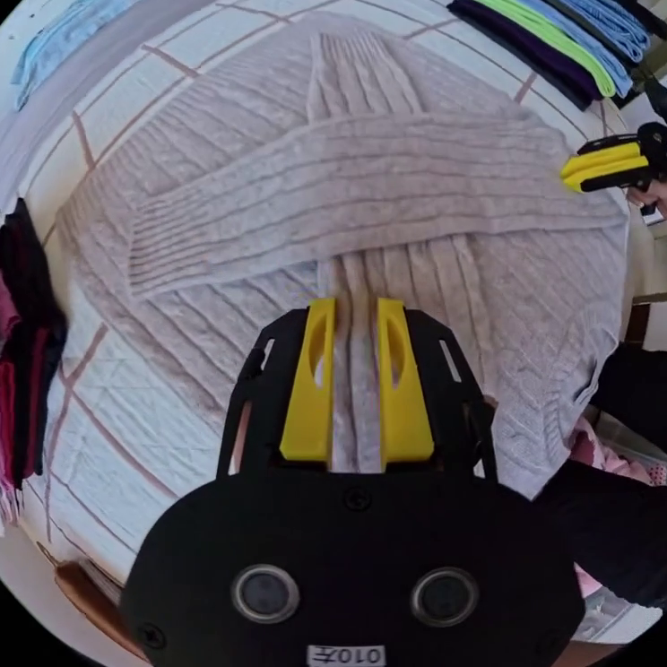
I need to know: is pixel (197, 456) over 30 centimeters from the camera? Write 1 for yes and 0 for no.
0

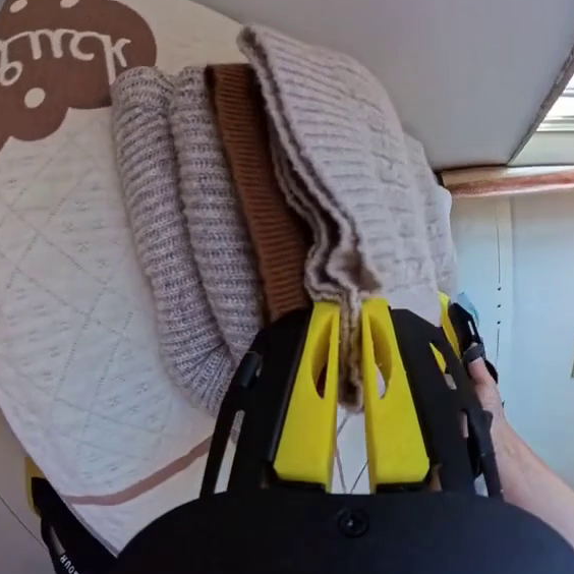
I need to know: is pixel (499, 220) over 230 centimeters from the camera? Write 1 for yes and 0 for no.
0

